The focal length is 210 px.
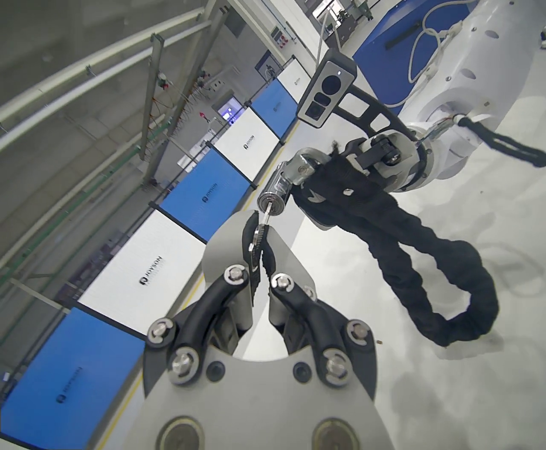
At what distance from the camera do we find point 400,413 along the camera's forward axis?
0.755 feet

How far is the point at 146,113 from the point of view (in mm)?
4651

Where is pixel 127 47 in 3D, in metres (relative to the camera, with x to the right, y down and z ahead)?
(-2.397, -3.247, 3.373)

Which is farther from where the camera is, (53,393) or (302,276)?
(53,393)

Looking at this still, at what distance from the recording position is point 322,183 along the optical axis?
0.140 metres

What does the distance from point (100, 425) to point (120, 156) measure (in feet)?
17.941

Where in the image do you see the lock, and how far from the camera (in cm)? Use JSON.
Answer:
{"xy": [276, 194], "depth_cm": 13.9}

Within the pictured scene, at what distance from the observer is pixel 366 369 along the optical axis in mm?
62

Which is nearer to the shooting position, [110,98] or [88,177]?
[110,98]

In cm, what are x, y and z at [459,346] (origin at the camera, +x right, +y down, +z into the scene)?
(24.5, 14.5, 23.1)

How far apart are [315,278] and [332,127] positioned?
307.9 centimetres

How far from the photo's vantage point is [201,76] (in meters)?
5.412

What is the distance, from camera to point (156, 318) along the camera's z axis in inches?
99.16

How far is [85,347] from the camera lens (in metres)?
2.090

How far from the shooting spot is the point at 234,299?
0.281 feet

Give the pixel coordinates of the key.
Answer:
[265,215]

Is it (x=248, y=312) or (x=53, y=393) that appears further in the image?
(x=53, y=393)

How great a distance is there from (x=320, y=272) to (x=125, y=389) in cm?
299.2

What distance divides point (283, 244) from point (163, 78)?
6039 mm
